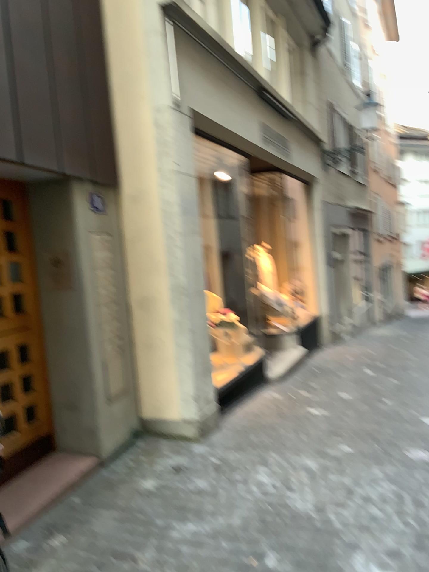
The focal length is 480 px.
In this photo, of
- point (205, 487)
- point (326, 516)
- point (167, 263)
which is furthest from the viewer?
point (167, 263)

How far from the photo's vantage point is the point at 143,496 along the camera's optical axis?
10.5 feet

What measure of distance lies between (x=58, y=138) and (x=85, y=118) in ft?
1.53

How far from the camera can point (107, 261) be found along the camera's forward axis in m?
3.94

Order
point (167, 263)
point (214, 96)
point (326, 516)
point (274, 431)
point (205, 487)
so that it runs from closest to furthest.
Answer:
point (326, 516), point (205, 487), point (167, 263), point (274, 431), point (214, 96)

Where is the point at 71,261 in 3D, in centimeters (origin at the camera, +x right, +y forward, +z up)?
(-109, 363, 17)

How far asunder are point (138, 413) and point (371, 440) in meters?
2.03

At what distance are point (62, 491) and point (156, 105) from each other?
9.92 feet

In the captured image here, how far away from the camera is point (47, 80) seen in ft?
10.5

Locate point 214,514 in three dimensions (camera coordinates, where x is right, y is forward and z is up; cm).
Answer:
(-1, 292, -140)

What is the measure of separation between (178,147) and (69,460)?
265cm

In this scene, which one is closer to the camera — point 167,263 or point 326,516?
point 326,516

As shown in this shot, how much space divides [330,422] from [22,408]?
2726mm

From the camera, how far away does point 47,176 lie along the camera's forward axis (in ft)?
11.3

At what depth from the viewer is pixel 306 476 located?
3.41 m

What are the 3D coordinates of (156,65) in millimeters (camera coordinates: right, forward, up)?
(-485, 3936, 1805)

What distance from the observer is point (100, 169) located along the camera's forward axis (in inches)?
151

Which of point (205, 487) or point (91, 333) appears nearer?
point (205, 487)

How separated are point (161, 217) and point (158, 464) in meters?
1.99

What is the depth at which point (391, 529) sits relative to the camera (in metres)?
2.70

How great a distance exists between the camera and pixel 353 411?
15.7 ft

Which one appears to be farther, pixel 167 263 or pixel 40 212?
pixel 167 263

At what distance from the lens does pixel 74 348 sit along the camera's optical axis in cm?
369
